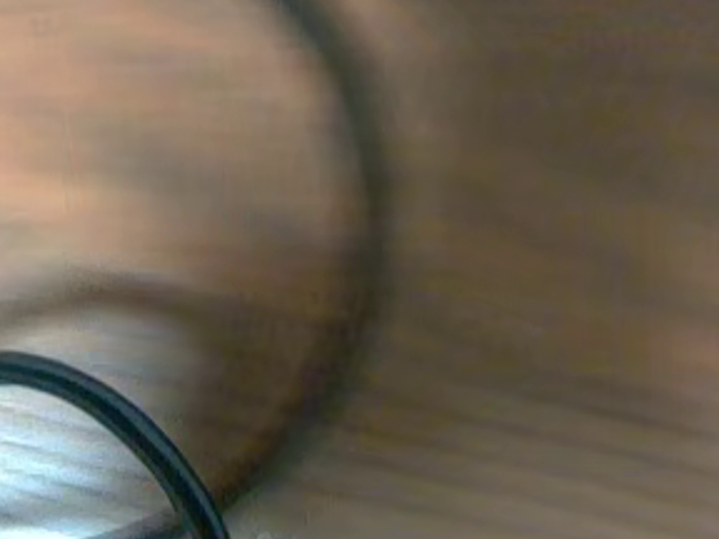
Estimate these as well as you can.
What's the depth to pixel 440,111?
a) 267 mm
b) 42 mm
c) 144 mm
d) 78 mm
c
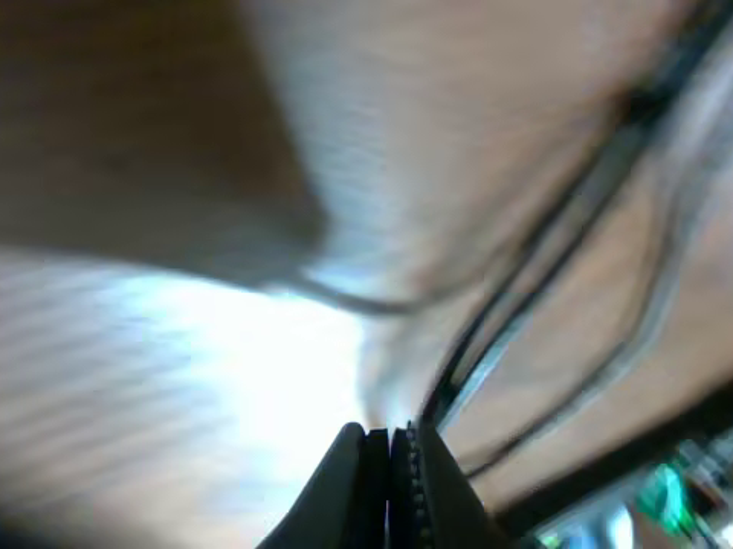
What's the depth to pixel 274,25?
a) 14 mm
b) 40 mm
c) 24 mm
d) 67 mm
d
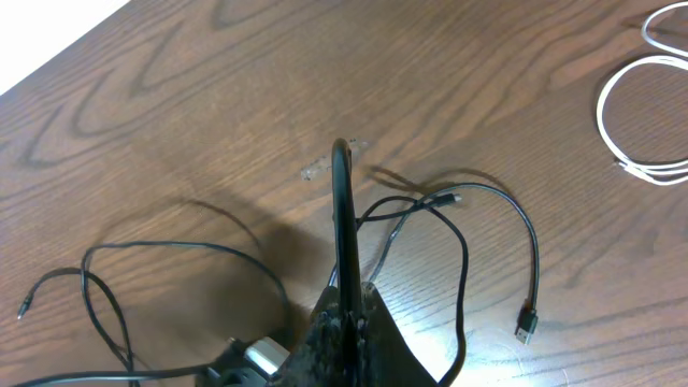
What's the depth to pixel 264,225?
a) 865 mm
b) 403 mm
b
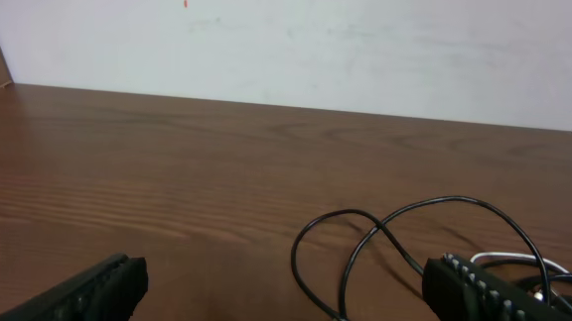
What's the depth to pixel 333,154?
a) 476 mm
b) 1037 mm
a
